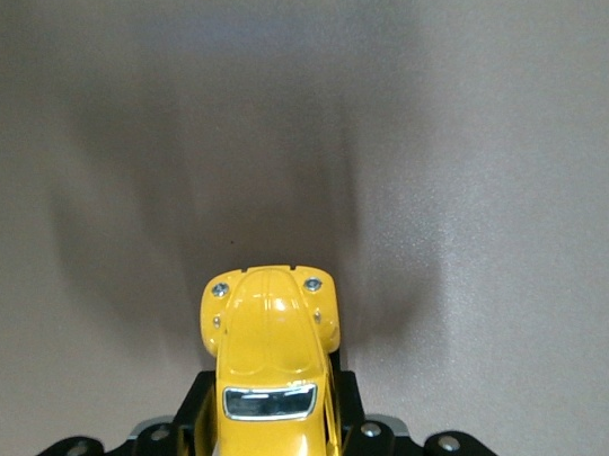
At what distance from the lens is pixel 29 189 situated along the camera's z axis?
6.33 inches

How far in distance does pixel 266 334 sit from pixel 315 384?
0.064ft

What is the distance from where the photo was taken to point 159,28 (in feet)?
0.486

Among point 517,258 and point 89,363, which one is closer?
point 517,258

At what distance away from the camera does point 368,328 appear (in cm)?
15.8

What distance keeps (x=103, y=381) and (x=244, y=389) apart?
80 mm

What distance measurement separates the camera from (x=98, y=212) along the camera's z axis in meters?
0.160

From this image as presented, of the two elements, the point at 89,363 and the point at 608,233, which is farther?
the point at 89,363

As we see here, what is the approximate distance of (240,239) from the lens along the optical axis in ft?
0.515

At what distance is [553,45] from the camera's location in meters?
0.138

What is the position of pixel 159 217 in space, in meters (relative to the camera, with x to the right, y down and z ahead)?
(-0.052, -0.004, 0.158)

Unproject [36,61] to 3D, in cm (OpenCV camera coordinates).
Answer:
(-9.4, -5.9, 15.3)

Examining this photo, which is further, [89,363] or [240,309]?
[89,363]

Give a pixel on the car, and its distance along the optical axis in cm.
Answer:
[270,377], 12.3 cm

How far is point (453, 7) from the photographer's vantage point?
13.9 centimetres

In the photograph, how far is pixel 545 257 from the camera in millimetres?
148

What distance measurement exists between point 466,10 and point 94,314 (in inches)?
6.68

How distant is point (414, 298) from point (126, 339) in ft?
0.359
